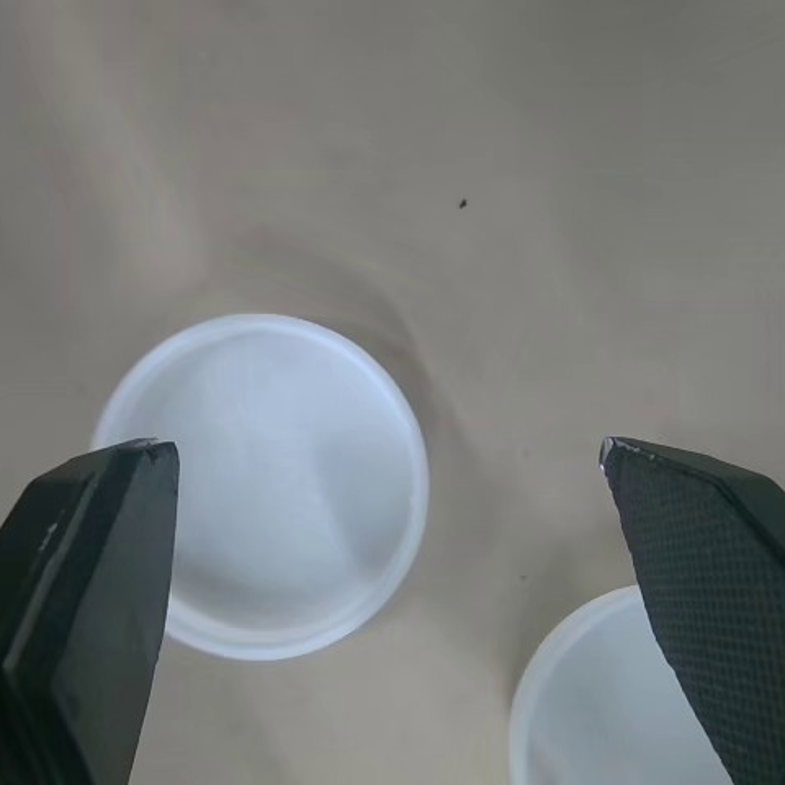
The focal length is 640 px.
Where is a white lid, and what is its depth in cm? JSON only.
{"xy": [272, 481], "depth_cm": 13.7}
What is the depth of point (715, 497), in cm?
7.3
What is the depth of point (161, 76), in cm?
14.9
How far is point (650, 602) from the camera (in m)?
0.09
